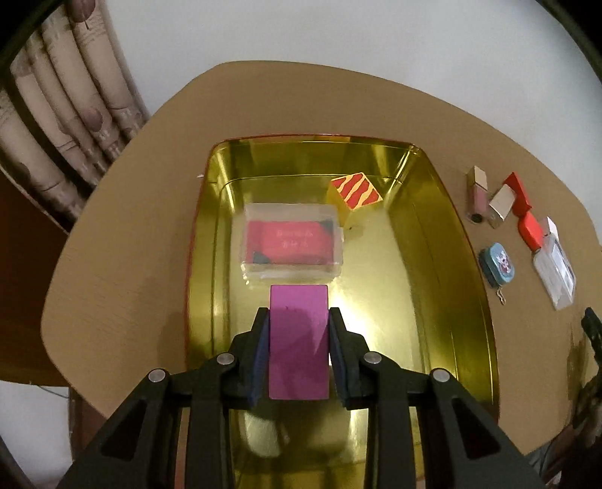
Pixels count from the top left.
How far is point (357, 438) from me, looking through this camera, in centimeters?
about 12.3 cm
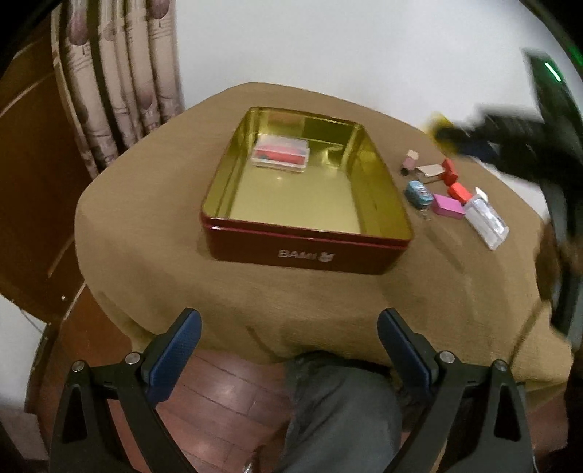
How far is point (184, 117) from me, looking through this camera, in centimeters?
about 36.3 cm
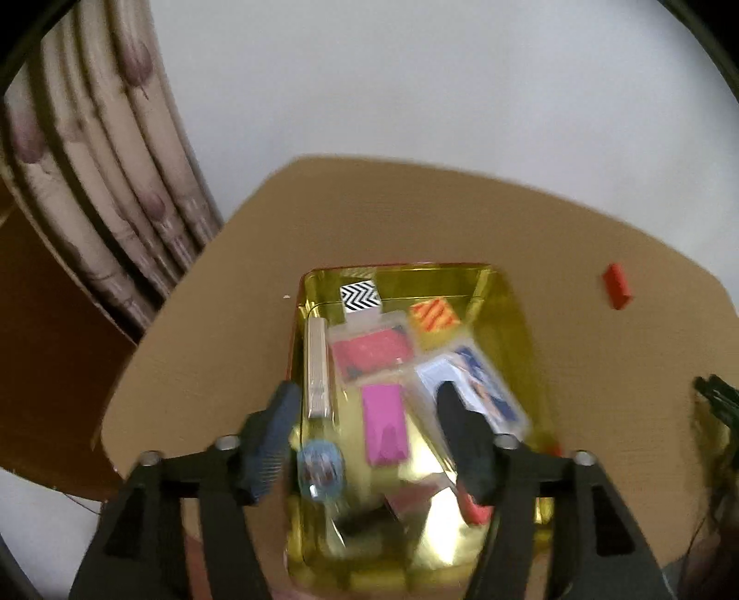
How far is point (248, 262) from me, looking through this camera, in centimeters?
about 32.6 cm
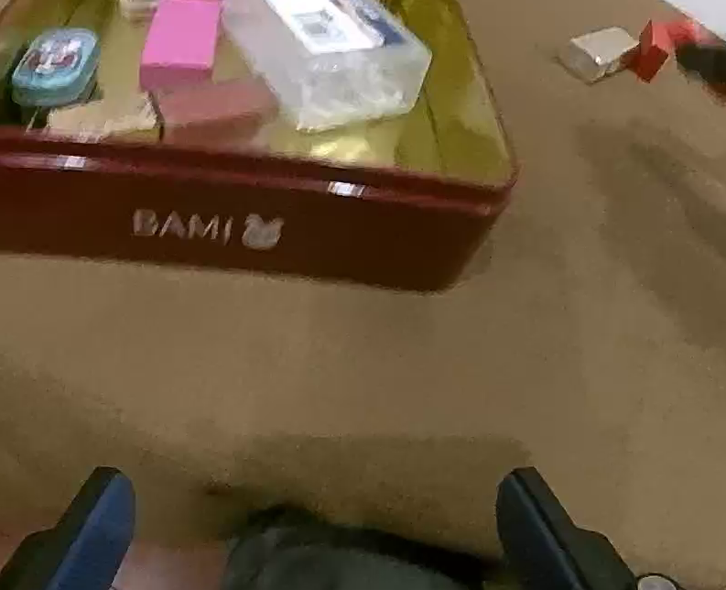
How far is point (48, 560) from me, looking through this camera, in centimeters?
about 6.5 cm
